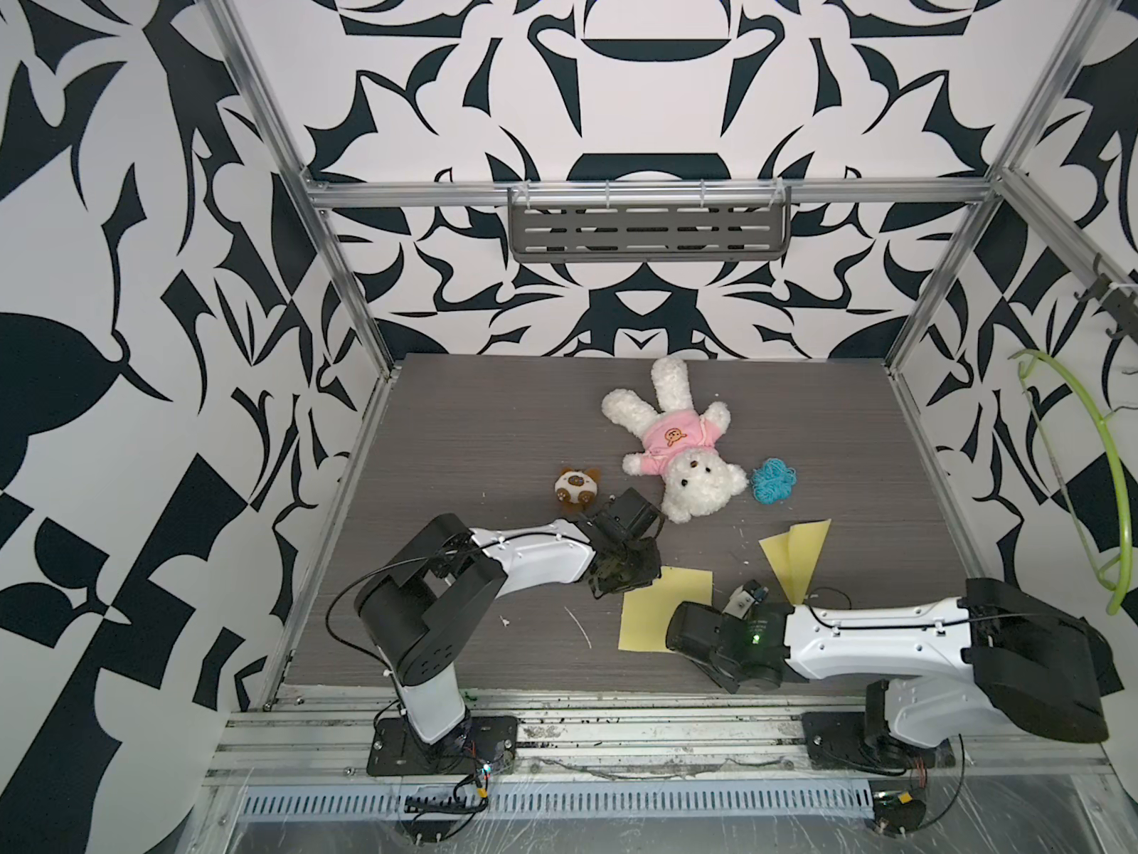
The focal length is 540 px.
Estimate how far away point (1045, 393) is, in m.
0.846
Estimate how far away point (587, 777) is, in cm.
72.9
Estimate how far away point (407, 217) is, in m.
0.989
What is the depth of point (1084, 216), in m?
0.780
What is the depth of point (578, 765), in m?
0.746
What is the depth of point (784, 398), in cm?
120.2
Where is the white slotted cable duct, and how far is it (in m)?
(688, 798), 0.717 m
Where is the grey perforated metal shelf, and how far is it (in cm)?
(602, 222), 94.7 cm
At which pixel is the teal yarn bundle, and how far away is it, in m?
(773, 483), 1.000 m
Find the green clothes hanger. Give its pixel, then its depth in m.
(1100, 576), 0.689 m
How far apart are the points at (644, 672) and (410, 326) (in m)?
0.852
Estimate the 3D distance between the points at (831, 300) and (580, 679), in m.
0.887
